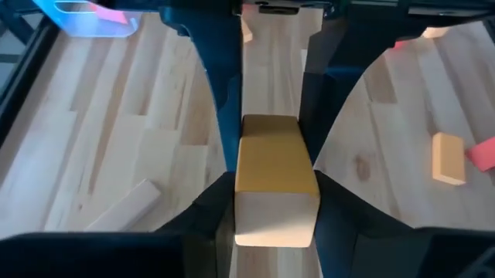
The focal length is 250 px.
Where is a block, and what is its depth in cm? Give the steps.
Pixel: (277, 191)
Endpoints: (236, 181), (315, 181)
Size in the image = 315 - 236 = 79 px
Physical size ≈ 2.9 cm
Distance from the camera = focal length · physical size / size in the image = 250 · 2.9 / 79 = 9.2 cm
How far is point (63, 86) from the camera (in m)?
0.375
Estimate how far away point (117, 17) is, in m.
0.395
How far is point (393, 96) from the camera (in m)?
0.361
